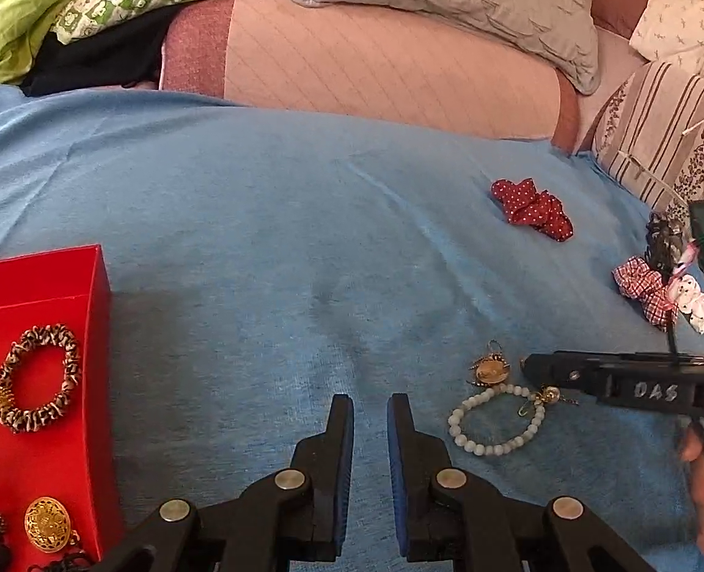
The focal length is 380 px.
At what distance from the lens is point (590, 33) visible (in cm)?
57.5

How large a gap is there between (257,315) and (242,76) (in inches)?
16.83

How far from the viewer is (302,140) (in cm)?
40.3

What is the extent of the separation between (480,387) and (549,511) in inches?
6.09

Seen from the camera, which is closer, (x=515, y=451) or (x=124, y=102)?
(x=515, y=451)

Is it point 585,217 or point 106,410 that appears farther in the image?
point 585,217

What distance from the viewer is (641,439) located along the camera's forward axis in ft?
0.639

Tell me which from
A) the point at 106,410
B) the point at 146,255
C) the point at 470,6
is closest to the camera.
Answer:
the point at 106,410

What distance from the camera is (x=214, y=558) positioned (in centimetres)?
6.3

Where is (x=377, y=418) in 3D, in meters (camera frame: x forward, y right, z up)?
(0.179, 0.012, -0.066)

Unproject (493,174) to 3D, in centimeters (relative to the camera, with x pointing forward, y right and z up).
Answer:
(46.4, 18.7, 15.2)

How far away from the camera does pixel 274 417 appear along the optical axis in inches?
6.63

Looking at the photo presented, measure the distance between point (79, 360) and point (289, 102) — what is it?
0.479m

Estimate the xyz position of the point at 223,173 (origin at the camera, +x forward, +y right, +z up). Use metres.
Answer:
(0.317, -0.117, 0.103)

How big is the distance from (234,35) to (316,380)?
0.501 meters

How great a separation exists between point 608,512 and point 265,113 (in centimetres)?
54.0

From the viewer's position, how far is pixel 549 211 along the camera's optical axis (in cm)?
35.6

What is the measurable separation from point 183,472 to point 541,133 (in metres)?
0.795

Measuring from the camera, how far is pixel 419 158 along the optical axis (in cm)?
43.9

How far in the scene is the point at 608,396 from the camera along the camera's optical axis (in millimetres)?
144

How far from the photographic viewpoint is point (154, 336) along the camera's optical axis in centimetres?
18.4

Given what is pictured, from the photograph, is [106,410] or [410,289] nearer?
[106,410]

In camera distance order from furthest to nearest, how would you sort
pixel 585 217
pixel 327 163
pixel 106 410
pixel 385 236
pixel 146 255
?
pixel 585 217 > pixel 327 163 > pixel 385 236 > pixel 146 255 > pixel 106 410
